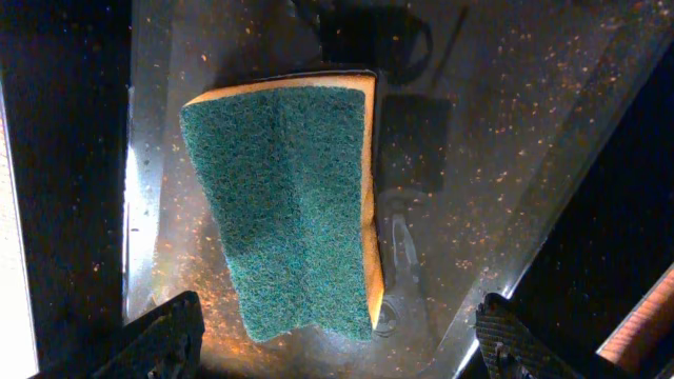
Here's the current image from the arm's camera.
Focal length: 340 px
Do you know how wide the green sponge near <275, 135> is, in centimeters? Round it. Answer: 5 centimeters
